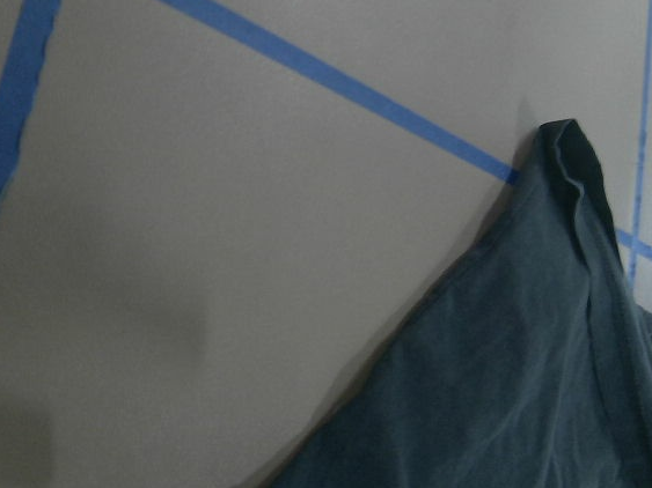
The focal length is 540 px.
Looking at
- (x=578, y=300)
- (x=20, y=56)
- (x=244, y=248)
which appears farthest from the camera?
(x=578, y=300)

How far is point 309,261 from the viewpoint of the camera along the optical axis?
0.218 m

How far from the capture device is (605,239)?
32.7 cm

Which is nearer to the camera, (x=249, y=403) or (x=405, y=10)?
(x=249, y=403)

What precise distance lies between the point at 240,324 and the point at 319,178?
0.068m

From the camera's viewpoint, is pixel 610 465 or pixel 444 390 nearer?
pixel 444 390

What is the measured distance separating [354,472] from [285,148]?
5.32 inches

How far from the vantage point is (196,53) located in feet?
0.625

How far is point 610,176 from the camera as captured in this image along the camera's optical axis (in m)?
0.377

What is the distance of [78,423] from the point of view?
0.162m

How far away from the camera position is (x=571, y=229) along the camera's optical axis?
31.5 centimetres

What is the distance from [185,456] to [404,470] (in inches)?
3.91

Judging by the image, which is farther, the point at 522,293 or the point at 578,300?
the point at 578,300

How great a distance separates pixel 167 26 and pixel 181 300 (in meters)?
0.094

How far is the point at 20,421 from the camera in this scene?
0.153 metres

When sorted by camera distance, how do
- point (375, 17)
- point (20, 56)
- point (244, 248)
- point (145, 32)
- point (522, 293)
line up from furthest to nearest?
point (522, 293) > point (375, 17) > point (244, 248) > point (145, 32) > point (20, 56)

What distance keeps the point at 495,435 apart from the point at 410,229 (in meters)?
0.110

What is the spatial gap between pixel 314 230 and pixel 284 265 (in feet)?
0.067

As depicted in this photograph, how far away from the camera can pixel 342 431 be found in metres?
0.222

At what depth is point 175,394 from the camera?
18.2 cm

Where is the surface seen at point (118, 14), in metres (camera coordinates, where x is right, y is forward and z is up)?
(-0.067, 0.174, 0.075)

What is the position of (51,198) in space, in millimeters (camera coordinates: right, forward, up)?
(-83, 160, 14)

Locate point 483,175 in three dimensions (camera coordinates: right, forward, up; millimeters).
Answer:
(83, 288, 36)
